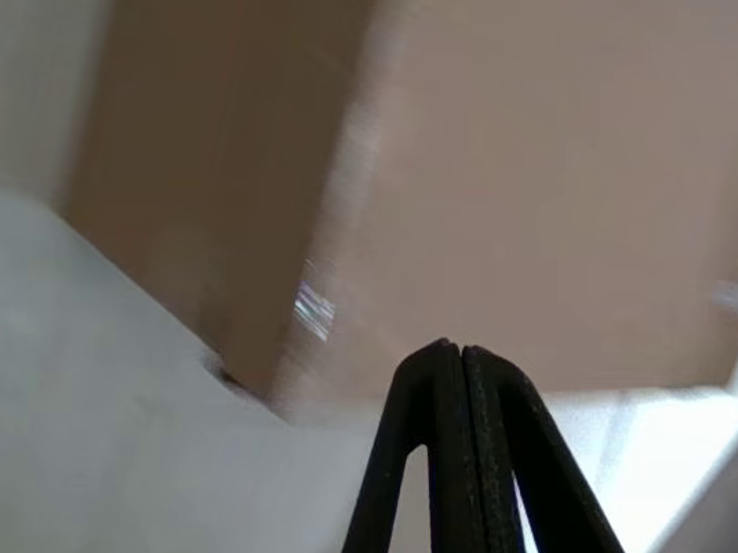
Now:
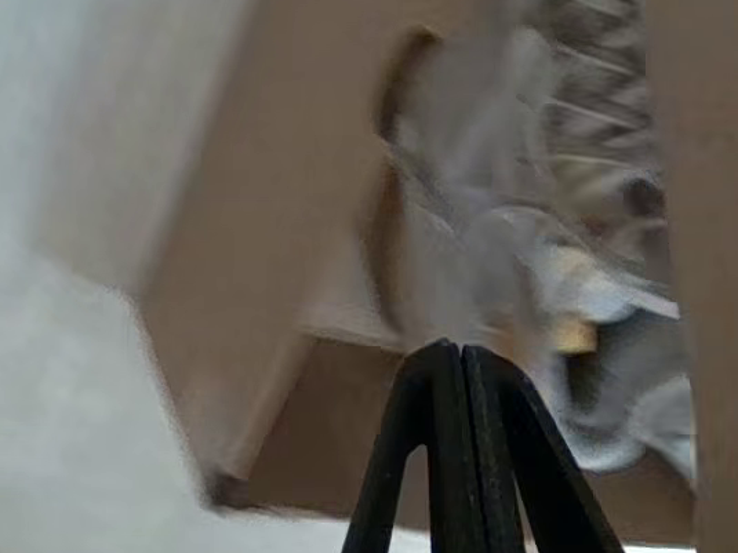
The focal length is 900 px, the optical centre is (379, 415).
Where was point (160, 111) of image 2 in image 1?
out of view
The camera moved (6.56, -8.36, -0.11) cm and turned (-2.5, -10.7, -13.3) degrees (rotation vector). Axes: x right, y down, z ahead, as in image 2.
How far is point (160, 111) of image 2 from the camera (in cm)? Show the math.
In image 1: out of view, so can't triangulate
Depth ≈ 35.0 cm
